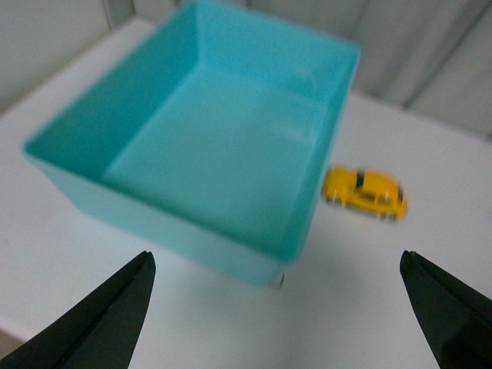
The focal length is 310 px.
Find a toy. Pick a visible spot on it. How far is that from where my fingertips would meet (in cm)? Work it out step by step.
Where the fingertips would meet: at (272, 253), depth: about 10.2 cm
Toy: at (365, 192), depth: about 35.4 cm
Ahead = object depth - fingertip depth = 35.4 - 10.2 = 25.2 cm
Right of the fingertips: about 13.0 cm
Down from the fingertips: about -1.7 cm
Distance = sqrt(ahead^2 + right^2 + down^2) = sqrt(25.2^2 + 13.0^2 + (-1.7)^2) = 28.4 cm
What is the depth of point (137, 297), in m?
0.087
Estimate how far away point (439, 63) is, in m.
0.419
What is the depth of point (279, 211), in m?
0.368
